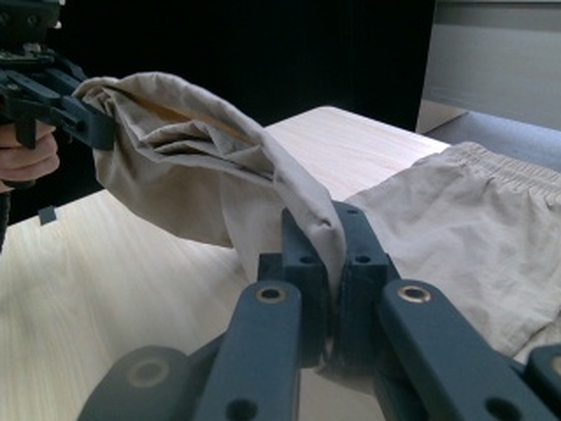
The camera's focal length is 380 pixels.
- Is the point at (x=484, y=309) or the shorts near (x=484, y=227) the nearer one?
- The point at (x=484, y=309) is in front.
